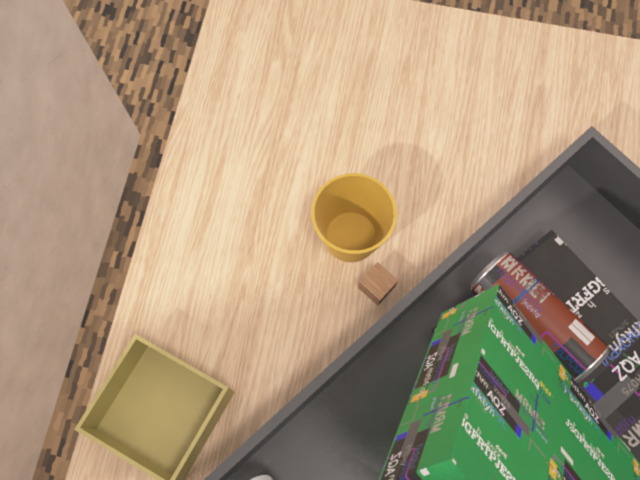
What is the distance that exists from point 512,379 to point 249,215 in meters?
0.373

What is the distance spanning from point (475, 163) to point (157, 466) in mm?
469

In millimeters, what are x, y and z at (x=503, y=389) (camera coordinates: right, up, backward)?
(123, -100, -453)

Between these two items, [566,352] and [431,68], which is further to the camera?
[431,68]

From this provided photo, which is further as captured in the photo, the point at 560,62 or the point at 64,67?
the point at 64,67

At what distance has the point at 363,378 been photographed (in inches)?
27.34

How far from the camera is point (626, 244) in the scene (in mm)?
736

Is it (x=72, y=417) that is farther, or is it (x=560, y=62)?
(x=72, y=417)

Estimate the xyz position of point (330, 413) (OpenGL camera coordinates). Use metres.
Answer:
(0.011, -0.175, -0.684)

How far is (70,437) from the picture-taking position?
126.5 cm

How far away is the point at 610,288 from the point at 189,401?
1.502 ft

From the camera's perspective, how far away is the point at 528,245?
2.415 ft

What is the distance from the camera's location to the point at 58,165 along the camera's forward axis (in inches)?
43.52

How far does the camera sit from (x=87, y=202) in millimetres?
1246

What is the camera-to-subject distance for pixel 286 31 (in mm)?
821

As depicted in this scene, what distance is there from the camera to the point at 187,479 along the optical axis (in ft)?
2.194

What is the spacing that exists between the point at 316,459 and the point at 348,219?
254mm
